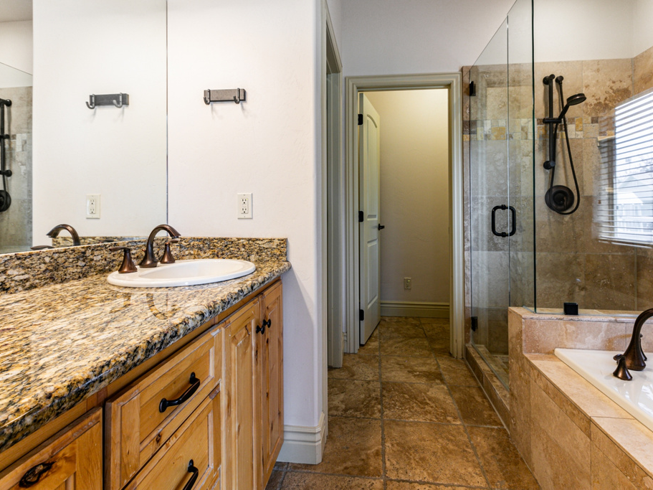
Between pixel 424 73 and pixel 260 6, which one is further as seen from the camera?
pixel 424 73

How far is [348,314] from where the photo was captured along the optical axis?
8.55ft

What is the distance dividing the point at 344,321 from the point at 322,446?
3.75ft

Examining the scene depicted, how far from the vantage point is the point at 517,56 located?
178cm

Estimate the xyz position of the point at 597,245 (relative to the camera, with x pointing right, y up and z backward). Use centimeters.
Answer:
(143, 0, -173)

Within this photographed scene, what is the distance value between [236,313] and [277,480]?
87cm

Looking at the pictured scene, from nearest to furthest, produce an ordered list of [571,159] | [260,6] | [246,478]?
[246,478]
[260,6]
[571,159]

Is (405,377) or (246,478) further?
(405,377)

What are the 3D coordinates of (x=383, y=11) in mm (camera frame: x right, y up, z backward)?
(444, 1796, -2558)

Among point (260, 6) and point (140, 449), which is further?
point (260, 6)

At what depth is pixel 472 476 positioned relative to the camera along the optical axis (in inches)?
53.2

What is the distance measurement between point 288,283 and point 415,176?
8.25ft

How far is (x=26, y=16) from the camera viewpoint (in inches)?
36.6

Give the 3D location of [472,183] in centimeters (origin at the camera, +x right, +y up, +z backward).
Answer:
(108, 45, -243)

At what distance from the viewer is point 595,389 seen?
1118 millimetres

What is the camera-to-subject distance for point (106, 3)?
4.23 ft

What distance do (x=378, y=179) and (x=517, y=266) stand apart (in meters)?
1.72

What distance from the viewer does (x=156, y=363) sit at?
0.61 metres

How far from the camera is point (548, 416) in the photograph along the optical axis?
3.98ft

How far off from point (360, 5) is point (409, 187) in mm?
1696

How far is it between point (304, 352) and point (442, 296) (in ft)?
8.10

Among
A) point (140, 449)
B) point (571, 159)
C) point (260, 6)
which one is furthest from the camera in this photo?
point (571, 159)

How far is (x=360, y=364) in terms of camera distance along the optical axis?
7.98ft
